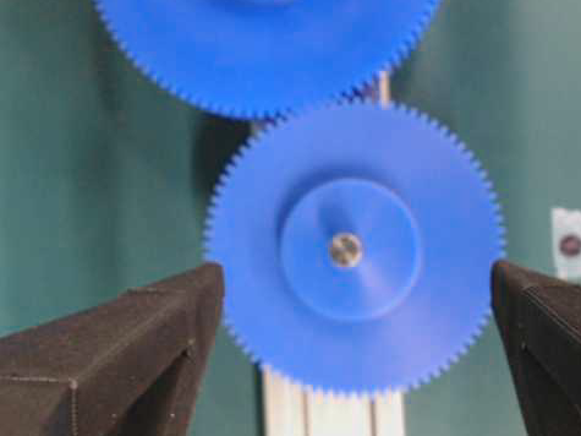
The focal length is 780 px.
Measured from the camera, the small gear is 290 mm away.
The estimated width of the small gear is 122 mm.
